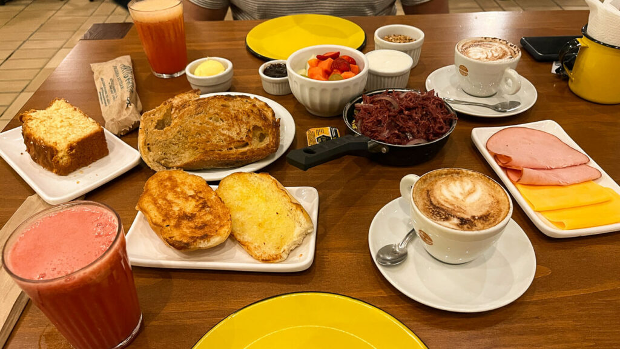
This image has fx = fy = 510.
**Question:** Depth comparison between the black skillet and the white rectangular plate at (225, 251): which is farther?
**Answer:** the black skillet

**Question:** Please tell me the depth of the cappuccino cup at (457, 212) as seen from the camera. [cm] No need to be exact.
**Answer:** 49 cm

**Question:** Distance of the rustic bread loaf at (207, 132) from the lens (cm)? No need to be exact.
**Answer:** 66 cm

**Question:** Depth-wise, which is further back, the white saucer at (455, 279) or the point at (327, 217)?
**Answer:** the point at (327, 217)

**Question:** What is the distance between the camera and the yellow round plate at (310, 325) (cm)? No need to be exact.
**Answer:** 46 cm

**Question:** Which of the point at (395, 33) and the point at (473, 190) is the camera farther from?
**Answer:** the point at (395, 33)

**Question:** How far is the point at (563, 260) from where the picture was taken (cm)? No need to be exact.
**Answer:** 53 cm

